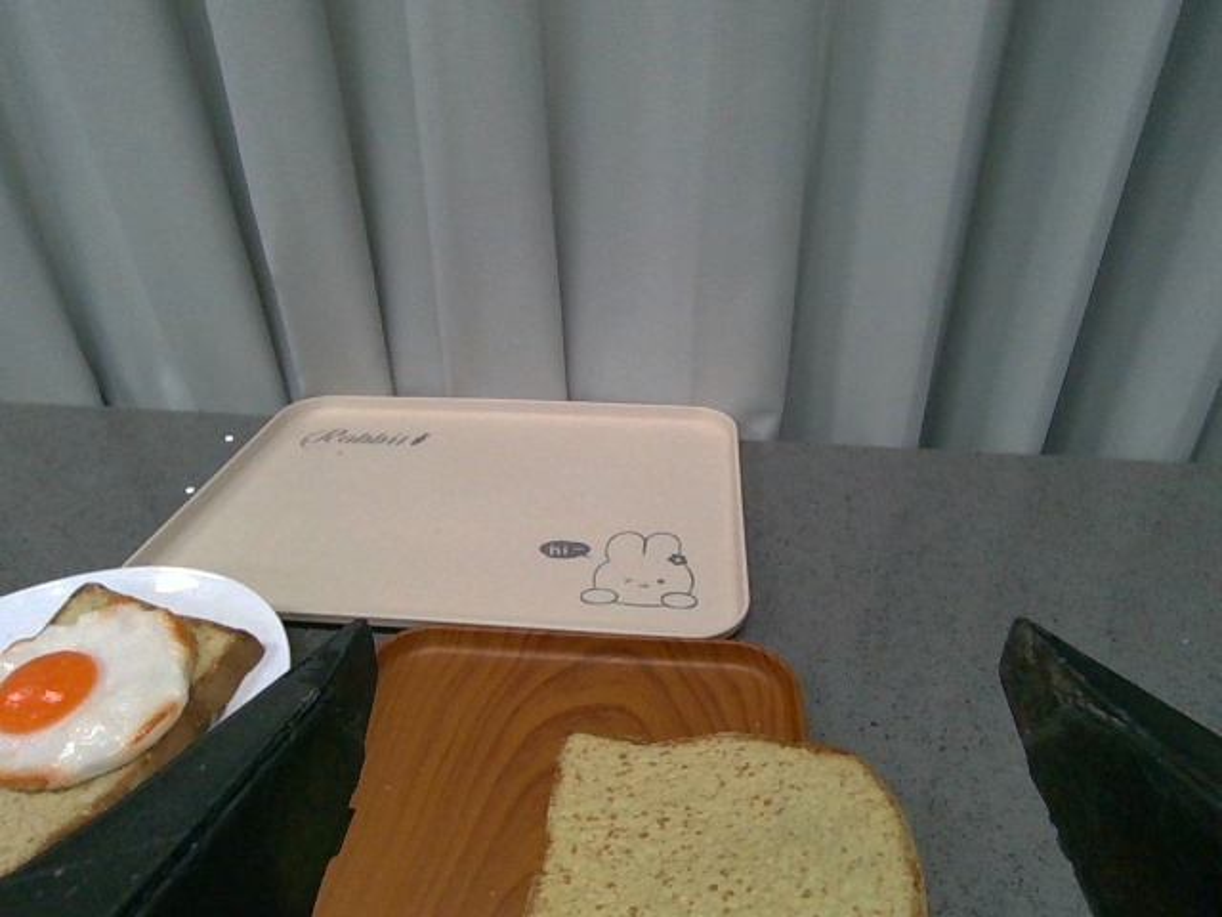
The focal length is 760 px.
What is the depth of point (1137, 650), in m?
0.416
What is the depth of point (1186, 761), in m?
0.071
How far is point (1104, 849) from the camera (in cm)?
8.1
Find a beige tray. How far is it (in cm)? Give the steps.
Position in the image: (388, 511)
Edges: (190, 501), (741, 524)
Size in the image = √((741 − 190)² + (524 − 501)²) = 551 px
Physical size ≈ 38.3 cm
Distance = focal length × physical size / size in the image = 760 × 38.3 / 551 = 52.8 cm
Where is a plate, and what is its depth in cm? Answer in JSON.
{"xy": [197, 593], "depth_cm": 41.3}
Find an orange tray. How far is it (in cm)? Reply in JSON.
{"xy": [478, 705], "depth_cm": 38.3}
